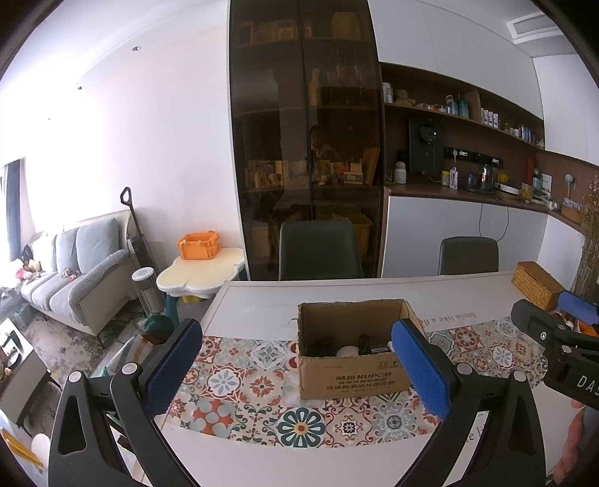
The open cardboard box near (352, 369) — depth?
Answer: 0.35m.
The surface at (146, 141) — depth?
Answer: 1.46m.
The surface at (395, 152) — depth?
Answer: 1.36m.
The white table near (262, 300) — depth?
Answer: 0.74m.
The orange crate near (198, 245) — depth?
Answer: 1.56m.
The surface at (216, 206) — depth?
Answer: 1.67m.
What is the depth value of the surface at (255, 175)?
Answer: 1.28m.
